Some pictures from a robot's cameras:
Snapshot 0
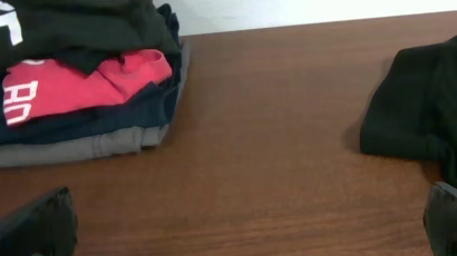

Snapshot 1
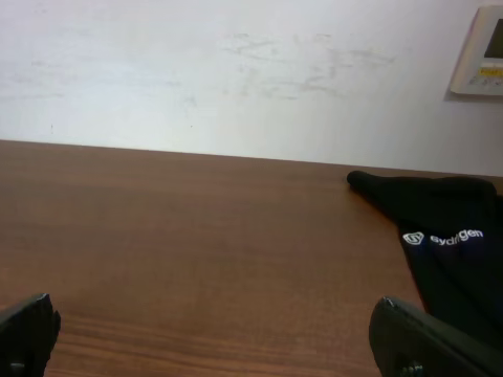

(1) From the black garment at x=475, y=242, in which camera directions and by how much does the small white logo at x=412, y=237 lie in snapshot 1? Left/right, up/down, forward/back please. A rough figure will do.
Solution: Left: 7 cm, up: 0 cm, forward: 1 cm.
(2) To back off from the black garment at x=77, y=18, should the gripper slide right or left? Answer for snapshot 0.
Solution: Right.
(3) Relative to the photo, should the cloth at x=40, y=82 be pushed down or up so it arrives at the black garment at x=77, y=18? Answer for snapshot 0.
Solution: Up.
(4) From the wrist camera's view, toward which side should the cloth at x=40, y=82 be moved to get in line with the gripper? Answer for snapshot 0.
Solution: Right.
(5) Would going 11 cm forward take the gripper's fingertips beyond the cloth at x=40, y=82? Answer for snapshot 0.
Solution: No.
